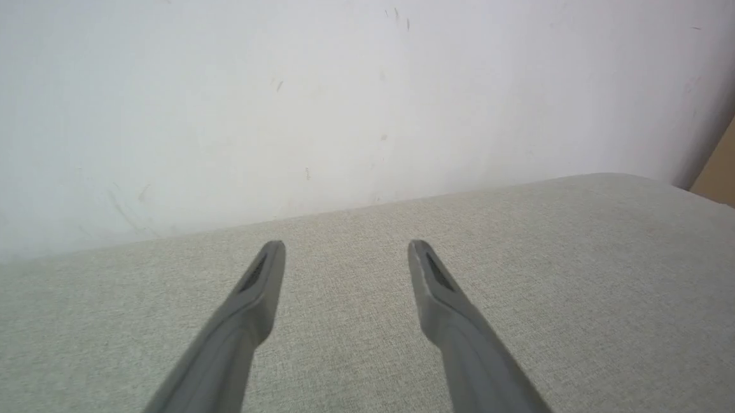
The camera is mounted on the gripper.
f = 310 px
- Is the spot at column 408, row 222 located more distant from the camera compared to the white wall at column 333, row 78?
- No.
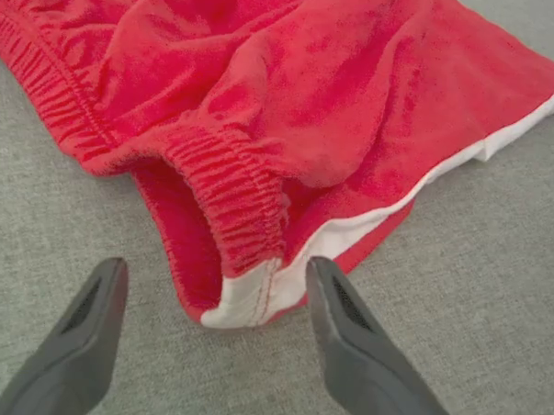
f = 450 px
- Is the spot at column 302, row 88 located more distant from the camera compared to the spot at column 412, row 119?
- No.
